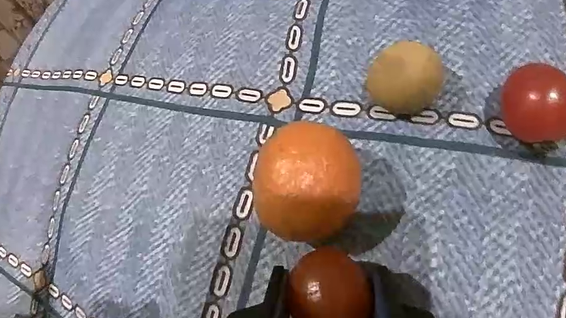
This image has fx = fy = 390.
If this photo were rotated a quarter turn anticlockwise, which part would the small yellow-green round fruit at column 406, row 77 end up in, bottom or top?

top

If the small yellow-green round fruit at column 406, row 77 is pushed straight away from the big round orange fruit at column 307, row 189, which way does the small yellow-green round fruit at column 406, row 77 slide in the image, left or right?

right

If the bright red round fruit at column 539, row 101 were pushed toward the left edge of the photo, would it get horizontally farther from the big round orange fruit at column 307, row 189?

no

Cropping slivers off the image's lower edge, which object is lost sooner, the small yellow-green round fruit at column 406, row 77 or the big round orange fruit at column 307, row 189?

the big round orange fruit

